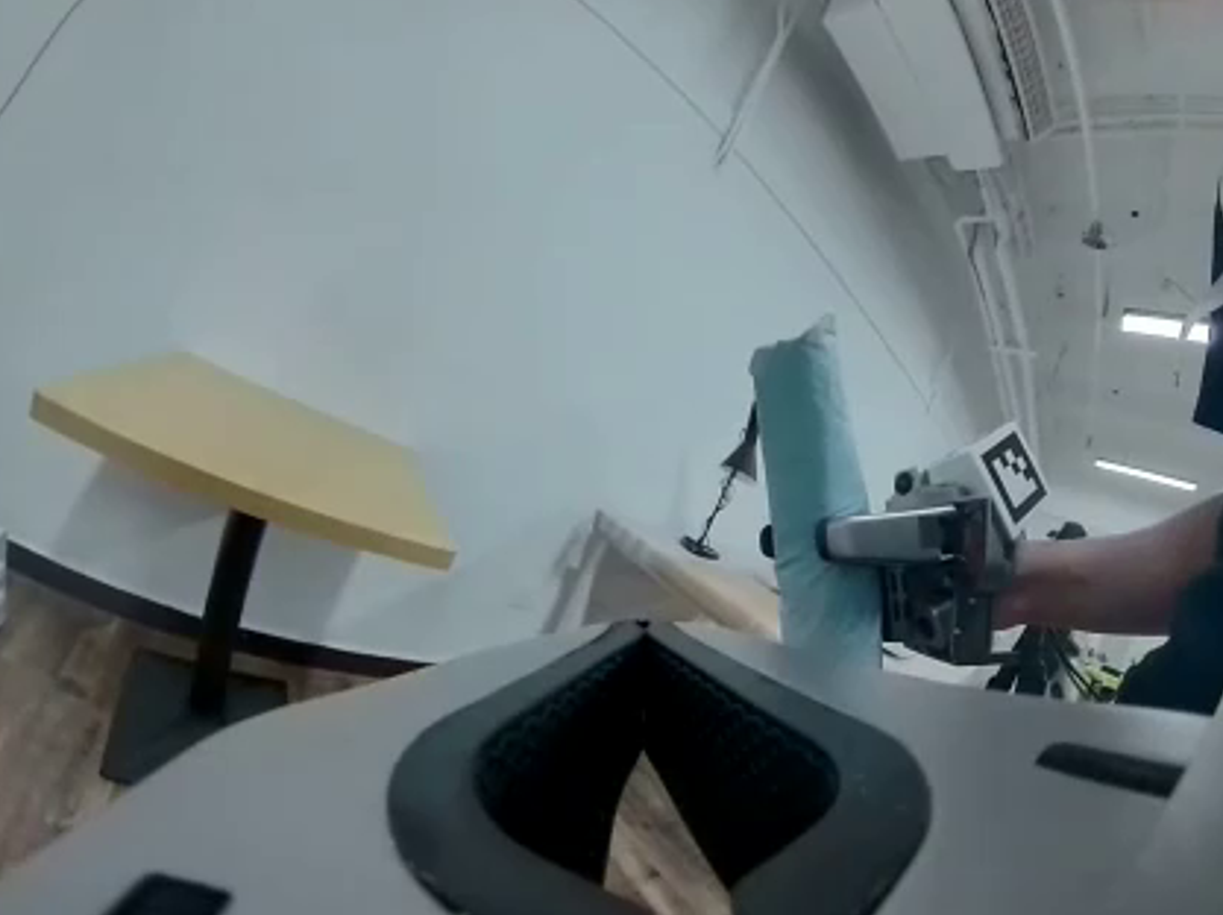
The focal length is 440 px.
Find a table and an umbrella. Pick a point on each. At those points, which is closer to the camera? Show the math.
Table: at (241, 458), depth ≈ 49.8 cm
Umbrella: at (813, 500), depth ≈ 25.9 cm
Compare the depths: 25.9 < 49.8
Answer: umbrella
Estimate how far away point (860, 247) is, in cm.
210.7
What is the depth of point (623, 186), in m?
1.30
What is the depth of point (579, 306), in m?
1.30
